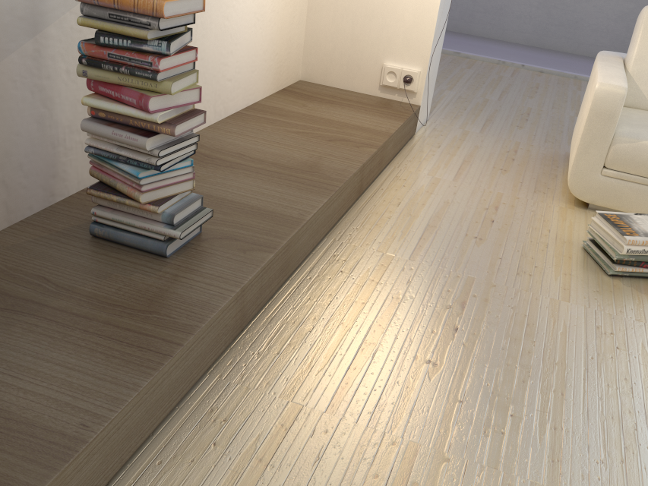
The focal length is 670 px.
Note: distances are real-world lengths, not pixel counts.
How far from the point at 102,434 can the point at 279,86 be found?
2.61 m

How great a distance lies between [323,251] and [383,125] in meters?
1.10

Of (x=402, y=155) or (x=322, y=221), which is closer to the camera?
(x=322, y=221)

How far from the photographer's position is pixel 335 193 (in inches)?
96.3

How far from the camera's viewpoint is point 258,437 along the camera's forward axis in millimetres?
1526

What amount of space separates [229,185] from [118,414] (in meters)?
1.19

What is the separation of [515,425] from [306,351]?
577 millimetres

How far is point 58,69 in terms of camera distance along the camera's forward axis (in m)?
1.97

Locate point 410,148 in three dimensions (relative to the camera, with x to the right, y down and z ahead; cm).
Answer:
(45, -49, 352)

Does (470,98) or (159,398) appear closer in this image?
(159,398)

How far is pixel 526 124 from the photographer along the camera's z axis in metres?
4.22

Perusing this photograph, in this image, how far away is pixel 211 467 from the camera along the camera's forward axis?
56.3 inches

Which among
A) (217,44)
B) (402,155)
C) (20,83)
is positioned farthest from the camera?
(402,155)

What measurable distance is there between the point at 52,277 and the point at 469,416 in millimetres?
1107

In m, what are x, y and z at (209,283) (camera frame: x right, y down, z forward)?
(-0.30, 0.11, 1.78)

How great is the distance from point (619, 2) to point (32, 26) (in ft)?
19.9

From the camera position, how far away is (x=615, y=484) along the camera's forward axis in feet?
4.98

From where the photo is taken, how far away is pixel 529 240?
2.67 m

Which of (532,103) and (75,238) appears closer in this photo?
(75,238)

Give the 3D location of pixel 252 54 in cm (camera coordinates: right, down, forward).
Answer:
(-33, -88, 317)

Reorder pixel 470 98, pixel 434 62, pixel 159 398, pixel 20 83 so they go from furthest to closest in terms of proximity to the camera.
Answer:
pixel 470 98 > pixel 434 62 > pixel 20 83 > pixel 159 398

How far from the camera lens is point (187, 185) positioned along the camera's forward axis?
193 cm

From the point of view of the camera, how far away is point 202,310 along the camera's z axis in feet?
5.47
